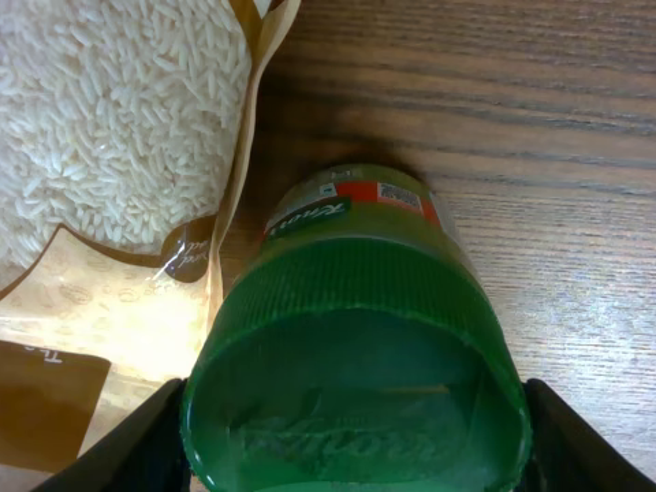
the spot at pixel (607, 284) range from camera - 15.4 cm.
depth reading for the spot at pixel (373, 231) - 9.3 cm.
proximity winner the spot at pixel (476, 231) vs the spot at pixel (93, 224) - The spot at pixel (93, 224).
the spot at pixel (485, 227) depth estimate - 14.9 cm.
lens-to-spot at pixel (384, 82) distance - 13.2 cm.
the spot at pixel (566, 331) z-depth - 16.4 cm.
